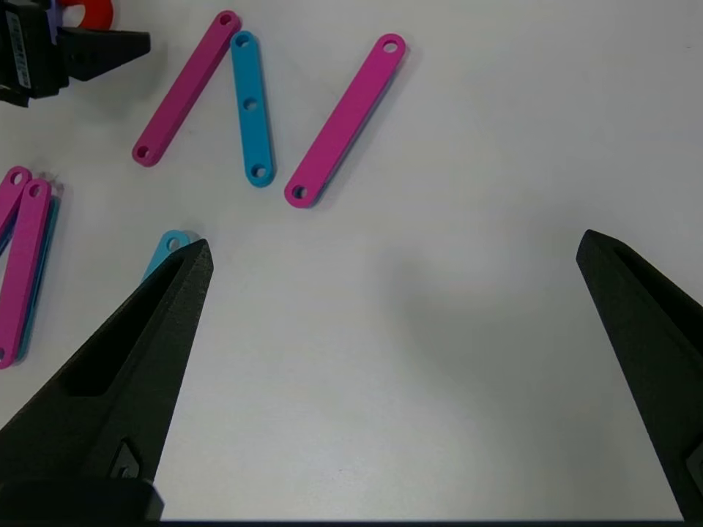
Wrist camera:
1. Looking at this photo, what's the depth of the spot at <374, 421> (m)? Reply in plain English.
Measured from the camera, the spot at <374, 421> is 0.264 m away.
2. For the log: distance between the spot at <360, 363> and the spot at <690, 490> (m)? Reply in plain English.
The vector from the spot at <360, 363> to the spot at <690, 490> has a length of 0.202 m.
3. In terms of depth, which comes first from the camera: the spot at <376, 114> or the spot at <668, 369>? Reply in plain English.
Comparing the spot at <376, 114> and the spot at <668, 369>, the smaller distance from the camera belongs to the spot at <668, 369>.
